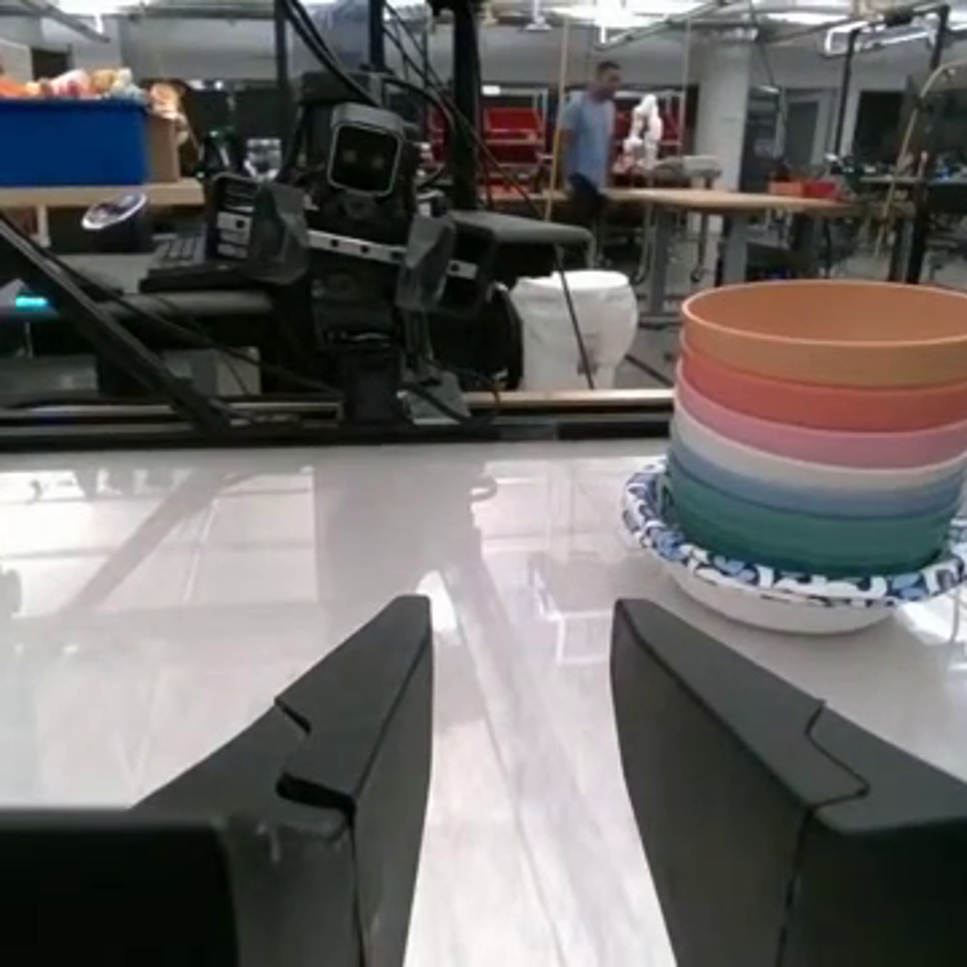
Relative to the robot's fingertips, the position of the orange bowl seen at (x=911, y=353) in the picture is higher.
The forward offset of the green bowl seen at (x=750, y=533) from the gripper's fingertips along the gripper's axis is 30.5 centimetres.
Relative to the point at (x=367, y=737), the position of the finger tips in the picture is higher.
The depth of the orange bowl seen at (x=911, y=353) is 37.6 centimetres.
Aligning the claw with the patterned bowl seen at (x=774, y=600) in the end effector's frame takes 15.7 centimetres to the right and 15.0 centimetres down.
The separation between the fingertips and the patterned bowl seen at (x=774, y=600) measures 36.0 centimetres.
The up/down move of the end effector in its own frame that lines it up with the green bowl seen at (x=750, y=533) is 12.1 centimetres down.
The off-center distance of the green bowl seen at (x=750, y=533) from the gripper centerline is 14.7 centimetres to the right.
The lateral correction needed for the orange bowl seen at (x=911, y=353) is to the right.
